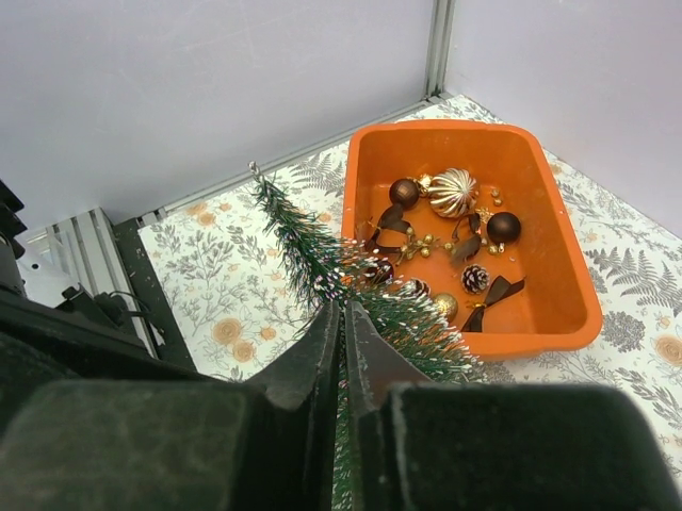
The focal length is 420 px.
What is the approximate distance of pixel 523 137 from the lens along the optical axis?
2.038ft

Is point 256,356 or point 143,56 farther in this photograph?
point 143,56

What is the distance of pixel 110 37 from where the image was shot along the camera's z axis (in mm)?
559

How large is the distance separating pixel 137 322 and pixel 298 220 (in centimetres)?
49.8

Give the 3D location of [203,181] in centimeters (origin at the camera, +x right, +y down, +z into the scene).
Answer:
(-27.0, -14.9, 79.2)

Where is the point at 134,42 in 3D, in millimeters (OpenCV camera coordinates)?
(-294, -305, 577)

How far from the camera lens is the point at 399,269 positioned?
1.977 feet

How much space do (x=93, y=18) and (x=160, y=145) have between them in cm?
20.4

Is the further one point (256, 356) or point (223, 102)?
point (223, 102)

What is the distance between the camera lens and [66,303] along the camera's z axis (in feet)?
1.338

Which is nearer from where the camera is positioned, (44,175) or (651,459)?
(651,459)

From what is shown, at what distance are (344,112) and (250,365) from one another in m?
0.563

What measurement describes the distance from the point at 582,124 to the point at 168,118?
680 millimetres

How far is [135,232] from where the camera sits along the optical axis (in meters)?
0.691

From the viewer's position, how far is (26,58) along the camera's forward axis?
20.74 inches

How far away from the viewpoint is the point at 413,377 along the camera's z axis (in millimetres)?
82

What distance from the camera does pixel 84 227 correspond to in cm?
68.8
